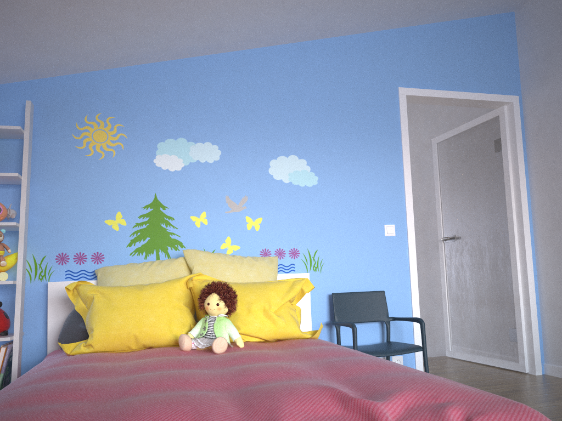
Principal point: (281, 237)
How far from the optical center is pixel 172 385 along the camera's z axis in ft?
4.72

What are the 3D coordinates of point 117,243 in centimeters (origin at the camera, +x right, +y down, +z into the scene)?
(-98, 4, 292)

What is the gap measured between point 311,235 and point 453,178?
188 centimetres

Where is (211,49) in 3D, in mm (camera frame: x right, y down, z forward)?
(-448, -1204, 3114)

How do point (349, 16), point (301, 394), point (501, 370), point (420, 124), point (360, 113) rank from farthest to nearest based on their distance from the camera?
point (420, 124)
point (501, 370)
point (360, 113)
point (349, 16)
point (301, 394)

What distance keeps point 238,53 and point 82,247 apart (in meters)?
1.60

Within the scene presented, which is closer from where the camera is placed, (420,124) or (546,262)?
(546,262)

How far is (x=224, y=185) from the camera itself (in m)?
3.12

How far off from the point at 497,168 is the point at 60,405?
12.0ft

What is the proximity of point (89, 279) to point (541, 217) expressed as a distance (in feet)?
10.5

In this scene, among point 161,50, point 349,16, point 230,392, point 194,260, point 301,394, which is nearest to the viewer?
point 301,394

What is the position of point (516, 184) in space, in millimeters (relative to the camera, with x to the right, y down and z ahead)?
(1812, -407, 3745)

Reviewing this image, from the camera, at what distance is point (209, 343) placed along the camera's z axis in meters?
2.15

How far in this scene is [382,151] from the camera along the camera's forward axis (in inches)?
135

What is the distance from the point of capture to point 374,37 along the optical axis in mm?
3511

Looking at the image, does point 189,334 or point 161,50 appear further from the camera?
point 161,50

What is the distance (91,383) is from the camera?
152 cm

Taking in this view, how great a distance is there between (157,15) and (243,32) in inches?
24.2

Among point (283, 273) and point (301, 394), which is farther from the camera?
point (283, 273)

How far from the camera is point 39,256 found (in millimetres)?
2806

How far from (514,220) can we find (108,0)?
3149 mm

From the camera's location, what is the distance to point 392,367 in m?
1.63

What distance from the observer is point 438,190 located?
4.60 m
